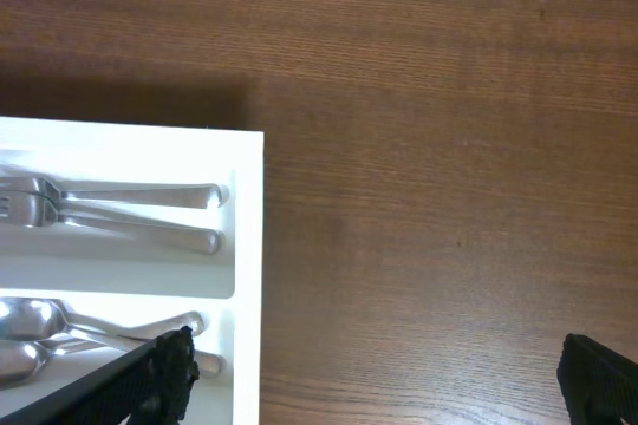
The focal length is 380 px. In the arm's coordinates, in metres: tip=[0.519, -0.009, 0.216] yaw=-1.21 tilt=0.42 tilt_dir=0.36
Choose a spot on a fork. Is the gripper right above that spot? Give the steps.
Fork: at (27, 210)
Where the gripper would land: (376, 253)
Gap right in the image ≈ -0.271 m
Gap up in the image ≈ 0.033 m
Image right, in the arm's axes = (cos(yaw), sin(yaw)) = (cos(-1.21), sin(-1.21)) = (0.353, -0.936)
Image up, in the arm's axes = (-sin(yaw), cos(yaw)) = (0.936, 0.353)
Move = gap right × image right + gap up × image up = -0.271 × (0.353, -0.936) + 0.033 × (0.936, 0.353) = (-0.065, 0.265) m
New position = tip + move = (0.519, -0.009) + (-0.065, 0.265) = (0.454, 0.256) m
Length of the move = √((-0.065)² + 0.265²) = 0.273 m
Lined up (within 0.02 m)? 0.273 ≥ 0.02, so no
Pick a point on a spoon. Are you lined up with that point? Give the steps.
Spoon: at (32, 318)
Where the gripper would land: (376, 253)
Gap right in the image ≈ -0.271 m
Gap up in the image ≈ -0.052 m
Image right, in the arm's axes = (cos(yaw), sin(yaw)) = (cos(-1.21), sin(-1.21)) = (0.353, -0.936)
Image up, in the arm's axes = (-sin(yaw), cos(yaw)) = (0.936, 0.353)
Move = gap right × image right + gap up × image up = -0.271 × (0.353, -0.936) + (-0.052) × (0.936, 0.353) = (-0.144, 0.235) m
New position = tip + move = (0.519, -0.009) + (-0.144, 0.235) = (0.375, 0.226) m
Length of the move = √((-0.144)² + 0.235²) = 0.276 m
Lined up (within 0.02 m)? 0.276 ≥ 0.02, so no
